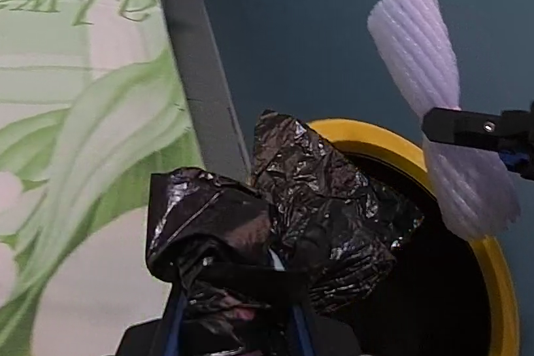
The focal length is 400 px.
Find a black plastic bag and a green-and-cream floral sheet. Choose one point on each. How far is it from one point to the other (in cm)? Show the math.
Black plastic bag: pixel (338, 227), depth ≈ 13.9 cm
Green-and-cream floral sheet: pixel (0, 11), depth ≈ 35.6 cm
Offset across the image ≈ 36.4 cm
Depth offset = 35.6 - 13.9 = 21.7 cm
Total distance = √(offset across the image² + depth offset²) = √(36.4² + 21.7²) = 42.4 cm
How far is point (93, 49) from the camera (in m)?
0.372
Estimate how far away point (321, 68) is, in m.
0.752
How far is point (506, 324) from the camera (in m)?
0.281
